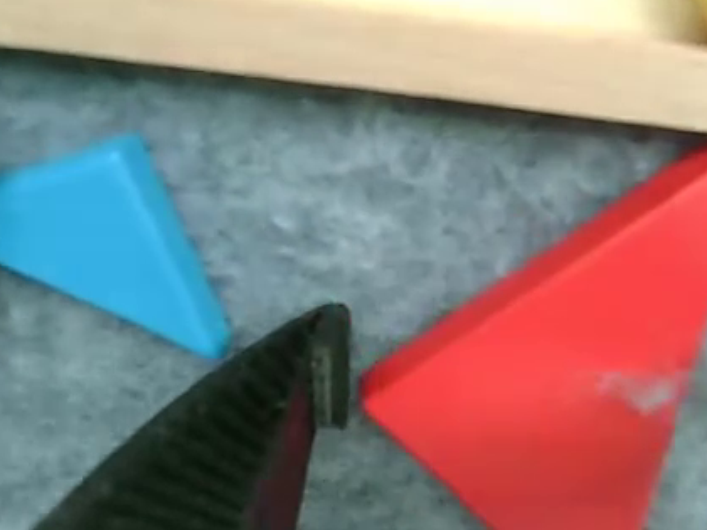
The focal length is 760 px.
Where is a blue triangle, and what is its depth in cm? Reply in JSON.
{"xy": [85, 224], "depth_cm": 10.2}
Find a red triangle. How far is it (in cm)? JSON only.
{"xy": [537, 401], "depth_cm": 11.1}
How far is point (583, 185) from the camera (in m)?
0.11
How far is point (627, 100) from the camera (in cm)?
9.4
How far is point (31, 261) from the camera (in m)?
0.10
